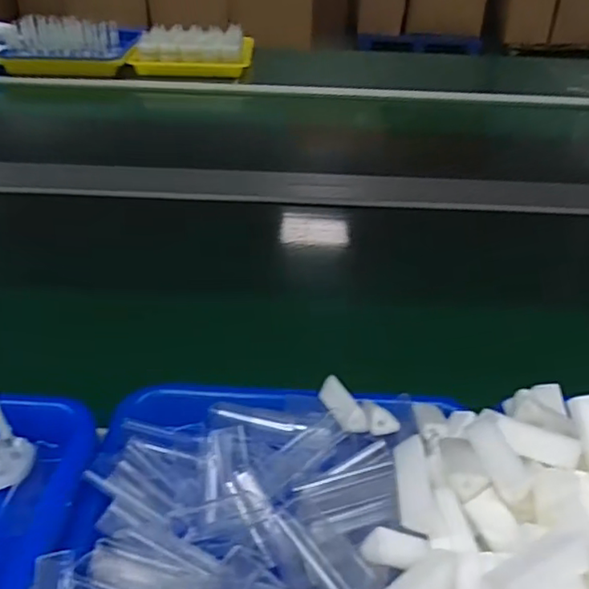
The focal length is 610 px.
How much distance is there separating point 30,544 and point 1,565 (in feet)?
0.055

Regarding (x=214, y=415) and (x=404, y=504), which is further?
(x=214, y=415)

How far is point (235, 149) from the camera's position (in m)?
1.518

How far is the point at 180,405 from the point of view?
0.407 metres

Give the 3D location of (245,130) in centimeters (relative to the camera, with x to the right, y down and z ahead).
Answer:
(-11.9, -40.1, 148.4)

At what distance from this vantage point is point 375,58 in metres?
1.715

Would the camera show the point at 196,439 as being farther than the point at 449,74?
No

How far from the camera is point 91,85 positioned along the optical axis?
1.253 m

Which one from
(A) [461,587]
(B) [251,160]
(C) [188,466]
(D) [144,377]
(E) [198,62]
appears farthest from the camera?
(B) [251,160]

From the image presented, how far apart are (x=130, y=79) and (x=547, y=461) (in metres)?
1.162

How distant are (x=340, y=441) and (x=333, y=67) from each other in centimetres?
154.3

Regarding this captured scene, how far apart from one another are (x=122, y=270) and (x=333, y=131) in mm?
1168

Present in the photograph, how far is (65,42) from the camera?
4.029 ft

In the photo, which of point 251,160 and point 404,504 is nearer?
point 404,504

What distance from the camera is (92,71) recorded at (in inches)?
48.37

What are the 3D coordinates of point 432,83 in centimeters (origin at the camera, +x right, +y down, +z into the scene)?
(38.1, -57.9, 167.0)

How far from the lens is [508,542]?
0.296 meters

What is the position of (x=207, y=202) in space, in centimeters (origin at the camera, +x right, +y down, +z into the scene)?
(-9.9, -10.5, 69.1)

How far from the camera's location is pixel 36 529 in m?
0.329

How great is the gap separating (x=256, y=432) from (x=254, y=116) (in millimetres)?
1191

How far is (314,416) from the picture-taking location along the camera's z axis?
399 millimetres

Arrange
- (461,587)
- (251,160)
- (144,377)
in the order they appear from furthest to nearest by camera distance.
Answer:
(251,160)
(144,377)
(461,587)

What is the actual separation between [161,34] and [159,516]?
1.153 m
